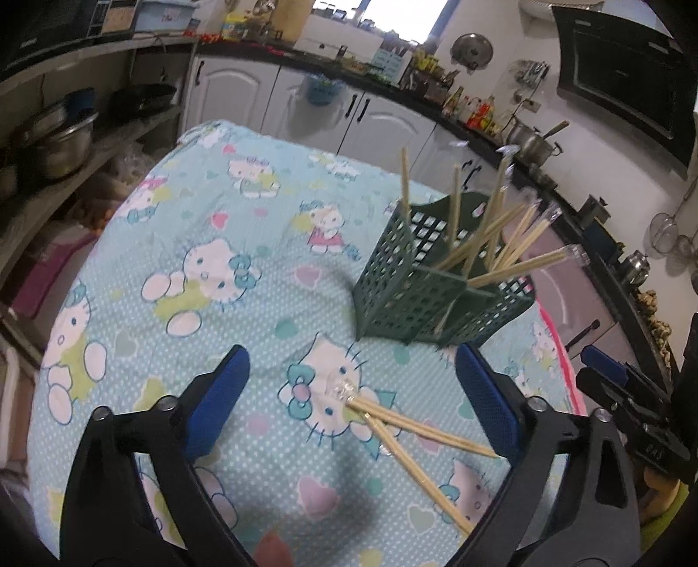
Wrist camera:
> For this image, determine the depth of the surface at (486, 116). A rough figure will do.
49 in.
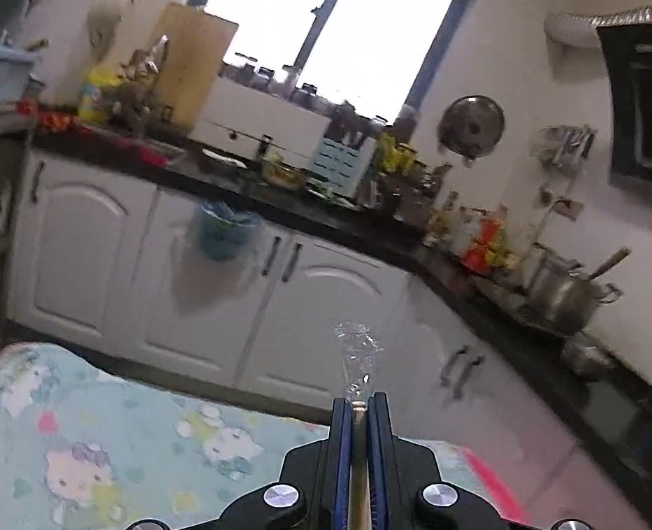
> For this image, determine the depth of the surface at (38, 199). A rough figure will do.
42 in.
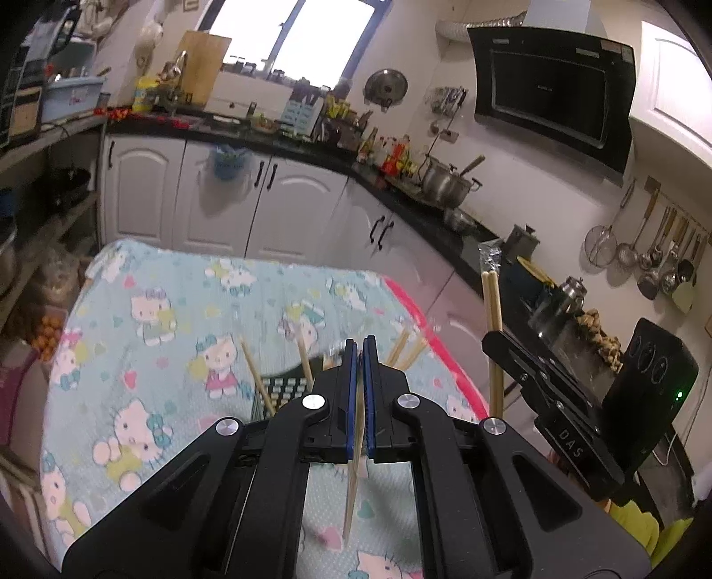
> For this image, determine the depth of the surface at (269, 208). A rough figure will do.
50 in.
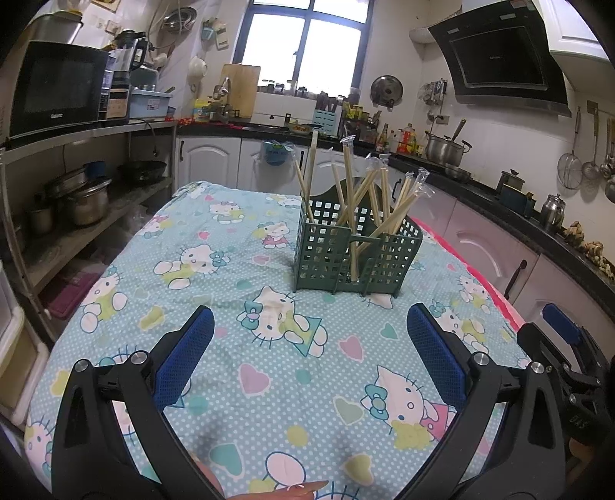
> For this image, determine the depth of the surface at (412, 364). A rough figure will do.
10 in.
